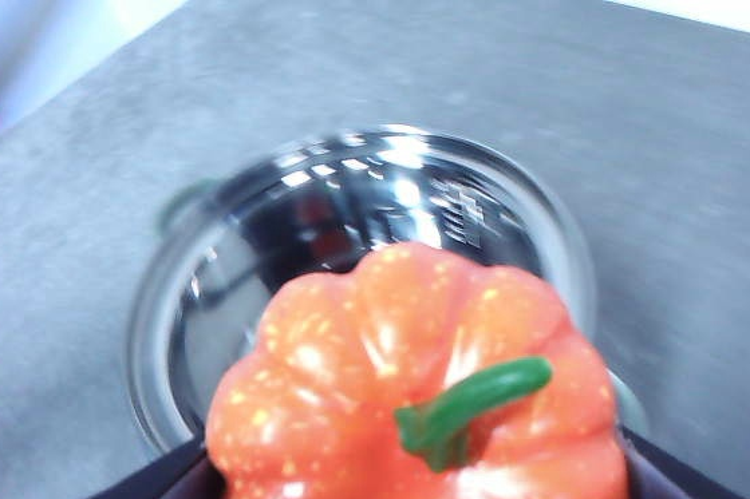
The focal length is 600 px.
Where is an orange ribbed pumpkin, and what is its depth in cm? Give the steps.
Location: (423, 456)
Edges: (208, 442), (616, 442)
Size in pixels = 616 - 208 = 408 px
Physical size ~ 6.5 cm
Distance = focal length * physical size / size in pixels = 600 * 6.5 / 408 = 9.6 cm
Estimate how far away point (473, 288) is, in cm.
10.5
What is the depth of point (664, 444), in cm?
37.5
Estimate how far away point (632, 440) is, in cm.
10.3
